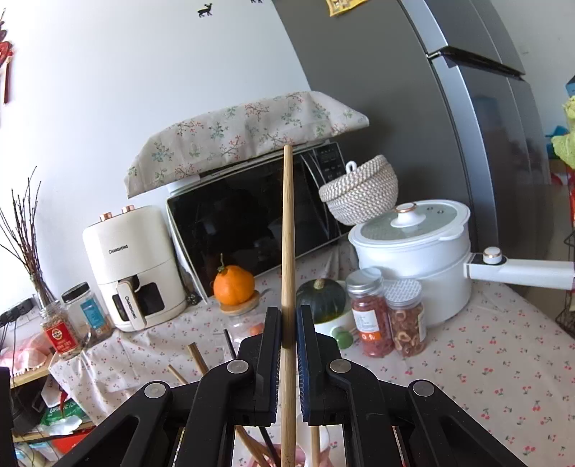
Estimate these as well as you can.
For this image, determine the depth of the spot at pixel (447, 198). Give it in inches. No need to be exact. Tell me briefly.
The spot at pixel (447, 198) is at a depth of 24 in.
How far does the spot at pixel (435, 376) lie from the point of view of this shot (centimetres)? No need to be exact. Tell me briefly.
Looking through the camera, the spot at pixel (435, 376) is about 32 cm away.
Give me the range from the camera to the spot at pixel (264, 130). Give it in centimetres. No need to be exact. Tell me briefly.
The spot at pixel (264, 130) appears at a camera distance of 58 cm.
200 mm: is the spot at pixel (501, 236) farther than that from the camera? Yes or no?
Yes
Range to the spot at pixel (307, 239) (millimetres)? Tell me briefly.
The distance from the camera to the spot at pixel (307, 239) is 680 mm.
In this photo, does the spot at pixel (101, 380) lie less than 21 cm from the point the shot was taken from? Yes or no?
No
